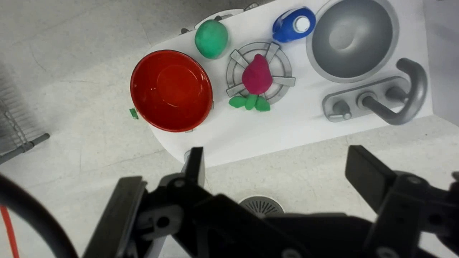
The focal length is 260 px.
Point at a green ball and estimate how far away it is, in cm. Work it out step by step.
Pixel: (211, 38)
Opposite edges: (200, 52), (222, 24)
Span in the image = √((222 − 200)² + (52 − 24)²) = 36 px
Actual span ≈ 6.3 cm
Depth = focal length × actual span / span in the image = 260 × 6.3 / 36 = 45.5 cm
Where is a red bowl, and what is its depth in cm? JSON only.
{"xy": [171, 88], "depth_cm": 54.7}
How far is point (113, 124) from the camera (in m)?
1.157
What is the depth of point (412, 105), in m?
0.351
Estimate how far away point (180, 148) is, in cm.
62.1
